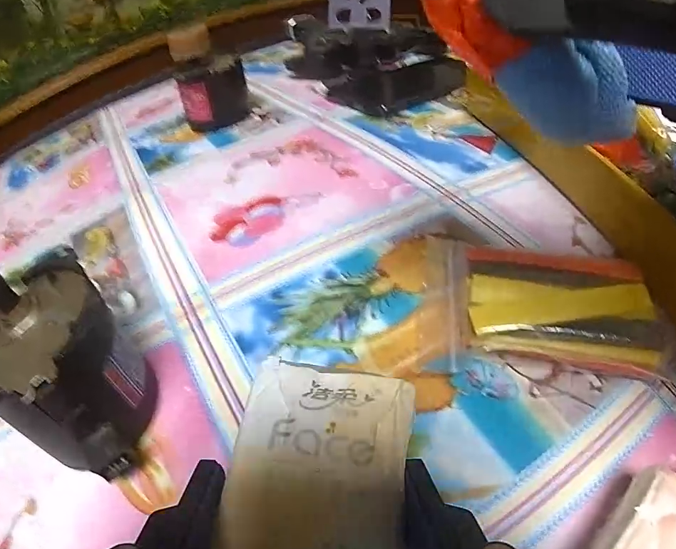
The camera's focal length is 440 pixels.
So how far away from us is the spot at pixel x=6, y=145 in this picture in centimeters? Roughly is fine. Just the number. 90
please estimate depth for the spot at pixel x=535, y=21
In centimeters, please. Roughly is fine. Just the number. 8
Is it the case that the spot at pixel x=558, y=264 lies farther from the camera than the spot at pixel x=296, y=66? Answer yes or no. no
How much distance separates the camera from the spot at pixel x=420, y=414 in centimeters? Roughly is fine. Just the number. 15
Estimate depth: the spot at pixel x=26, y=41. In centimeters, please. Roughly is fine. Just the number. 86
